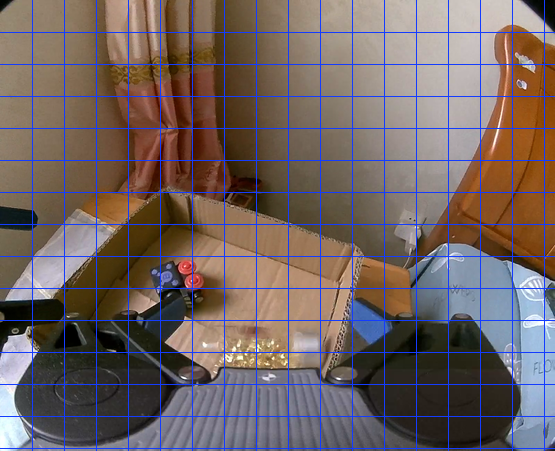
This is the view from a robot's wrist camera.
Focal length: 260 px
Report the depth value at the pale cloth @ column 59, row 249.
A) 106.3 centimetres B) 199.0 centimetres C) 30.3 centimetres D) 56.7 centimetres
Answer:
C) 30.3 centimetres
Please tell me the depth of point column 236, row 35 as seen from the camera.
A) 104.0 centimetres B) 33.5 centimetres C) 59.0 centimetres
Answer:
C) 59.0 centimetres
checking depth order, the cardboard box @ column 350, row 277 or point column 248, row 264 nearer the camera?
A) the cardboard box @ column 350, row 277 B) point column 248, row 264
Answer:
A) the cardboard box @ column 350, row 277
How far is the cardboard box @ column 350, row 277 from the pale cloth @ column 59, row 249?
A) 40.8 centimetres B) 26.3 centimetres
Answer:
A) 40.8 centimetres
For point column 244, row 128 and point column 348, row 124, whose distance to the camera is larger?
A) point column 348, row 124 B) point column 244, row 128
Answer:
B) point column 244, row 128
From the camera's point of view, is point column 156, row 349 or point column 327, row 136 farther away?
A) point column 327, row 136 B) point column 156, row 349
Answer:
A) point column 327, row 136
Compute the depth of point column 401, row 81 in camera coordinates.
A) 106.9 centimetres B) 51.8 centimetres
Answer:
B) 51.8 centimetres
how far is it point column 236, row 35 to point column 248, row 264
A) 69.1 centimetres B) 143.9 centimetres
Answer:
A) 69.1 centimetres
